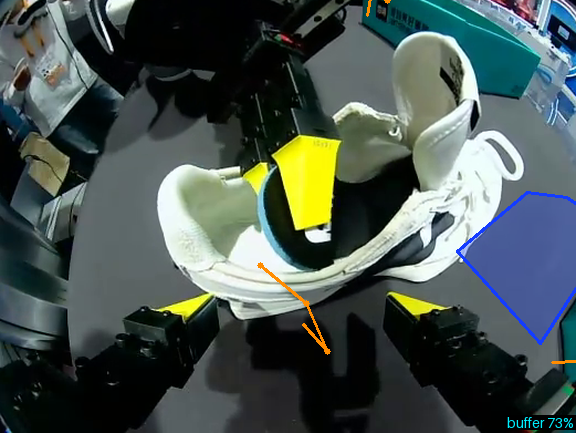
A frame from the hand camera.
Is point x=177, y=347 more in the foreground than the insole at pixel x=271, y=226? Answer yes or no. yes
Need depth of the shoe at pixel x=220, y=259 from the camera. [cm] The shoe at pixel x=220, y=259 sits 10.1 cm from the camera.
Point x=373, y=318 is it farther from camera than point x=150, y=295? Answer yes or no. no
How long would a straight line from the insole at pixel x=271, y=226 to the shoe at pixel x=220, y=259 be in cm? The insole at pixel x=271, y=226 and the shoe at pixel x=220, y=259 sit about 2.8 cm from each other.
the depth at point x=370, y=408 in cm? Point x=370, y=408 has a depth from the camera of 13.1 cm.
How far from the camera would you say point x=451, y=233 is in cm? In camera coordinates, point x=451, y=233 has a depth of 14.4 cm.
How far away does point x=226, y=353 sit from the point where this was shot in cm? The depth of point x=226, y=353 is 16.4 cm.
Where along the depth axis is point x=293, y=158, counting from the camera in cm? Point x=293, y=158 appears at a camera distance of 9.5 cm.
